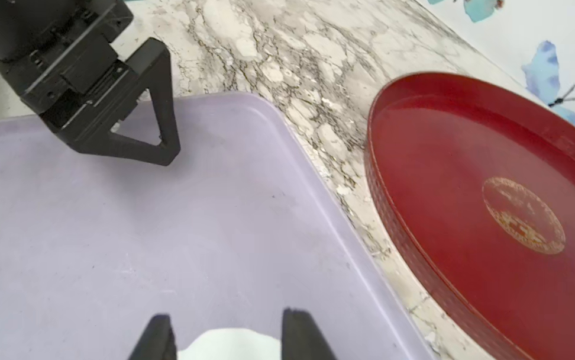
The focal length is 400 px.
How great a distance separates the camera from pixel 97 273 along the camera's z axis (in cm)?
22.4

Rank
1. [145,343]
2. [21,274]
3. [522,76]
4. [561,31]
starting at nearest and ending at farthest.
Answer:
[145,343] < [21,274] < [561,31] < [522,76]

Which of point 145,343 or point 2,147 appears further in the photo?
point 2,147

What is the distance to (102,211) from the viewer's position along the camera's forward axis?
0.244 metres

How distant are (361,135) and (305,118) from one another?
5.4 cm

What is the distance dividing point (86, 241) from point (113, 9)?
0.427ft

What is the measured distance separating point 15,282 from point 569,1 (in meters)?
0.648

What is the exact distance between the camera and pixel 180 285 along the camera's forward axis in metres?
0.240

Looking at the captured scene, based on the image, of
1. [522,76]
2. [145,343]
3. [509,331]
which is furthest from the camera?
[522,76]

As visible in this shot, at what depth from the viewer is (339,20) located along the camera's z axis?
518 millimetres

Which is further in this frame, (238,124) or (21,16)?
(238,124)

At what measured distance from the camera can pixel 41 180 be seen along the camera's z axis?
0.788 feet

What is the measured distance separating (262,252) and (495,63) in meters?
0.502

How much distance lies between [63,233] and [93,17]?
0.125 metres

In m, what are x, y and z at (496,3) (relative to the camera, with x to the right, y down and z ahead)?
(0.290, -0.238, 0.593)

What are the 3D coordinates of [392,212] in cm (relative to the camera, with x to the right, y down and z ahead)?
(7.1, 1.9, 30.7)

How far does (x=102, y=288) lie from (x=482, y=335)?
9.20 inches

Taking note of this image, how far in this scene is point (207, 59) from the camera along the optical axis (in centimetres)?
37.6

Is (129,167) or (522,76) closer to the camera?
(129,167)

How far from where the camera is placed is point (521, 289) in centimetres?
33.8

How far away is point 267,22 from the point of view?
45.4cm

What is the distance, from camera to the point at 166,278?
0.781 ft

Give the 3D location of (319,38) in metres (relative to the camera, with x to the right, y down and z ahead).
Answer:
(0.037, -0.161, 0.473)
